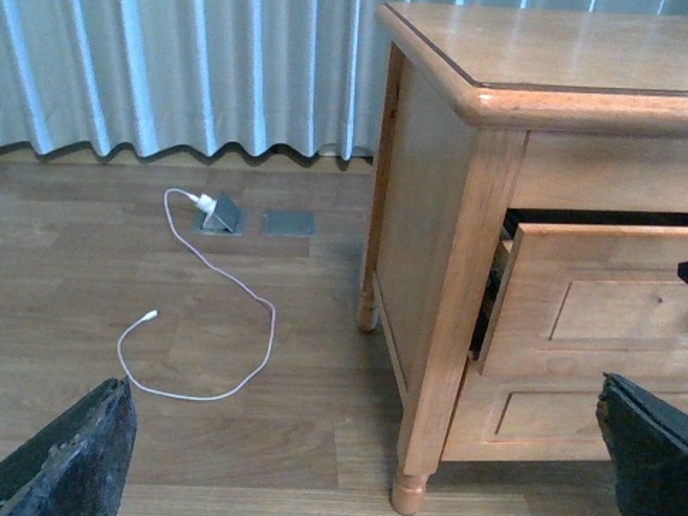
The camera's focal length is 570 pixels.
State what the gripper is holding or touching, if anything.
The gripper doesn't appear to be holding or touching anything.
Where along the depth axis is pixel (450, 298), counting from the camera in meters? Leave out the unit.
0.48
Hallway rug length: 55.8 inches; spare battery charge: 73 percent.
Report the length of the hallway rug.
The hallway rug is 55.8 inches long.
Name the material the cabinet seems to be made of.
Varnished wood
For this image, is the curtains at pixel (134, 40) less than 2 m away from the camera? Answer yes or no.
yes
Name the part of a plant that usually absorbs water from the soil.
The roots
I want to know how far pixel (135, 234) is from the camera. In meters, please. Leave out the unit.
1.21
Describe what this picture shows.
A white cable is plugged into a floor outlet on a wood-look floor, beside a wooden cabinet with a partly open drawer and in front of pale blue curtains.
